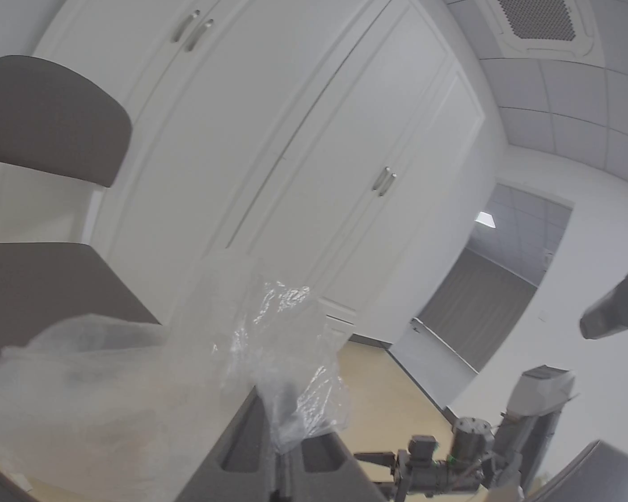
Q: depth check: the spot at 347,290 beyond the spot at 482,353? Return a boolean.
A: False
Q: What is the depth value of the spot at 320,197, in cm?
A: 78.9 centimetres
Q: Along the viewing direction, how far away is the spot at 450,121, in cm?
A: 92.3 centimetres
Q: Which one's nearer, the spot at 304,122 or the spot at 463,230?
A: The spot at 304,122
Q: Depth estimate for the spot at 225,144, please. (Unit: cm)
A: 58.0 centimetres
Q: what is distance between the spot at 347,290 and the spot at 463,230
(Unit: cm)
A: 210.1 centimetres
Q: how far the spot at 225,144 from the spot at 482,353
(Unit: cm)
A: 683.6 centimetres
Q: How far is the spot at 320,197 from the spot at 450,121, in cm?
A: 74.7 centimetres
